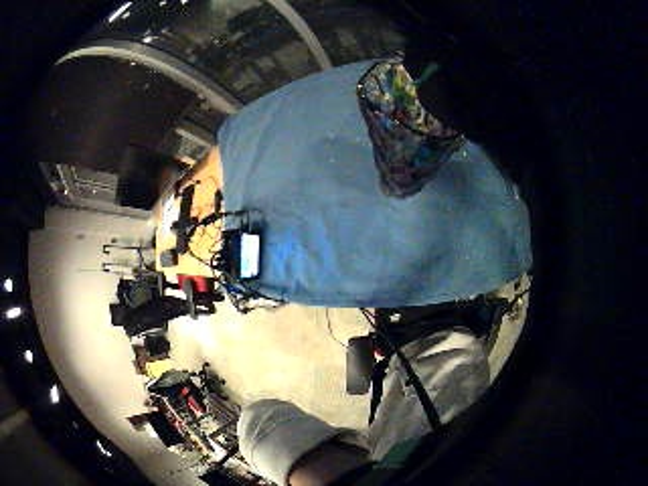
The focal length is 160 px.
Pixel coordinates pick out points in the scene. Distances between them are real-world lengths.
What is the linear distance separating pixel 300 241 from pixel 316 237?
4.4 centimetres

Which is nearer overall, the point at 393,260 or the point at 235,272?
the point at 393,260

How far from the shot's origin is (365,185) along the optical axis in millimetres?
313

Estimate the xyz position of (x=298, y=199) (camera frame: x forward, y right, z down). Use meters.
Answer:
(0.401, 0.055, -0.127)

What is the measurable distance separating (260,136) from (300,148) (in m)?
0.180

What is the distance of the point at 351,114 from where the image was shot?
1.025ft

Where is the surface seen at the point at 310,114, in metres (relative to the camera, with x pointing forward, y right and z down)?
(0.373, 0.099, -0.400)

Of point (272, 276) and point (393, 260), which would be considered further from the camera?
point (272, 276)

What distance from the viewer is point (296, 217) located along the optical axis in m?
0.405

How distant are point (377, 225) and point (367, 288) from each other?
0.139 m

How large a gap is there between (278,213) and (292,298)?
235 mm

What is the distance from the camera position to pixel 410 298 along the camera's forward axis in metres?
0.261

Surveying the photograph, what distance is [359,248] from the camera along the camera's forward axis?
32.4 cm

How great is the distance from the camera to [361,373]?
36.2 cm

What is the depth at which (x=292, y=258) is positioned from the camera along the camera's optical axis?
41.0cm

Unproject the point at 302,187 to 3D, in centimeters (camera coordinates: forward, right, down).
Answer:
(39.5, 6.6, -15.8)

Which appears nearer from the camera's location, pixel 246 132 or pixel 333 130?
pixel 333 130

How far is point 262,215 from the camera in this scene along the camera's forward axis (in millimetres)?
464

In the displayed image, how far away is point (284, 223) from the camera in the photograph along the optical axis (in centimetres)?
42.3

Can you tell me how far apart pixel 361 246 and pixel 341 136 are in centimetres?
28.5

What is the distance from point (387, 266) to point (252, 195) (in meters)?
0.424
